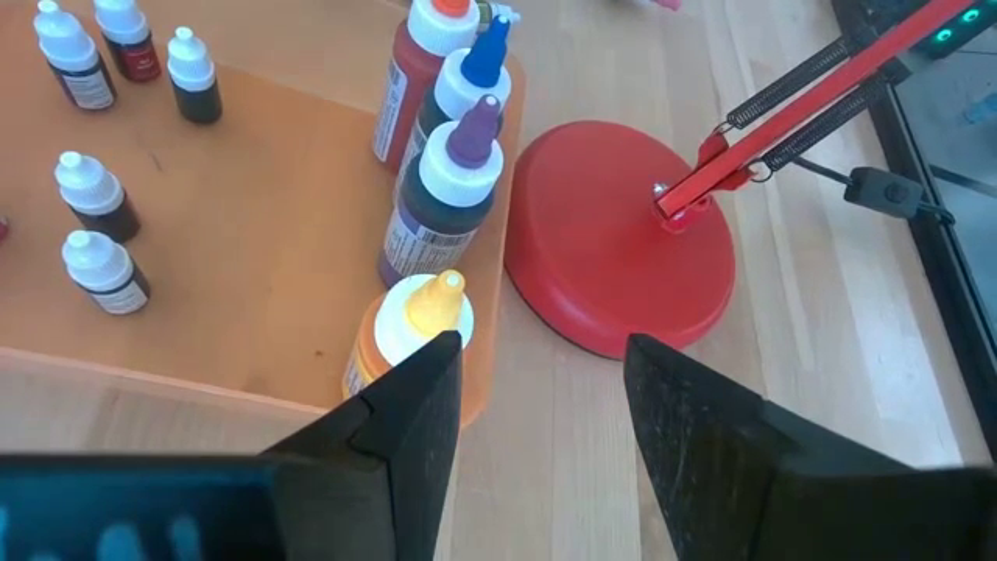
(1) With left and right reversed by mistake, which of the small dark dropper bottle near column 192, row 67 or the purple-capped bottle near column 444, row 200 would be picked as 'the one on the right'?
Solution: The small dark dropper bottle
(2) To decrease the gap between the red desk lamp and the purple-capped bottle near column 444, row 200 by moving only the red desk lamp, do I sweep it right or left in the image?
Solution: Left
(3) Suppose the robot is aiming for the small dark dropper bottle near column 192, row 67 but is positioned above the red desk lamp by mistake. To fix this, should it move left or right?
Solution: Left
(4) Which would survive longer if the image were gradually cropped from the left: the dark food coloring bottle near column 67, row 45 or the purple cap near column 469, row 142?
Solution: The purple cap
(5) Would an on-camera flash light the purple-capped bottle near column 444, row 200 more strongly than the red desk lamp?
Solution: Yes
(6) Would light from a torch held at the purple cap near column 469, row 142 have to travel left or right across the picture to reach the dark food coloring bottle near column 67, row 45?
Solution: Left
